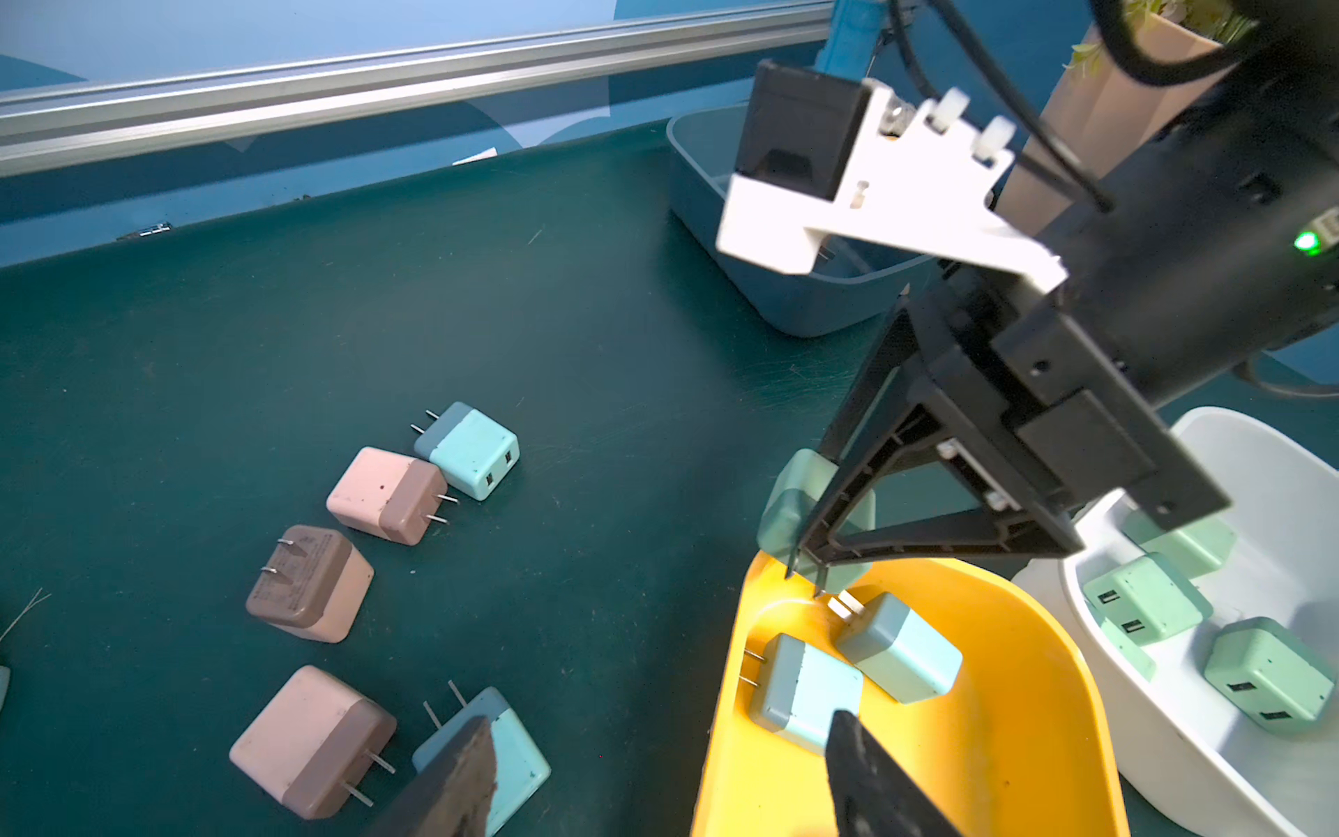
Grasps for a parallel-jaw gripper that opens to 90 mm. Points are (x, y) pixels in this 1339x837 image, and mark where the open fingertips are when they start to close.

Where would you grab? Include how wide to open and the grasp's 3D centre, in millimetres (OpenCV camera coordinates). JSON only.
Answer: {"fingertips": [[310, 664], [346, 527]], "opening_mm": 62, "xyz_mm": [-161, 66, 226]}

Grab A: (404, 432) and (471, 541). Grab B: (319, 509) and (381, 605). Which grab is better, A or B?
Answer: A

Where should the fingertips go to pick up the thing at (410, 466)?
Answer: [[410, 446], [462, 522]]

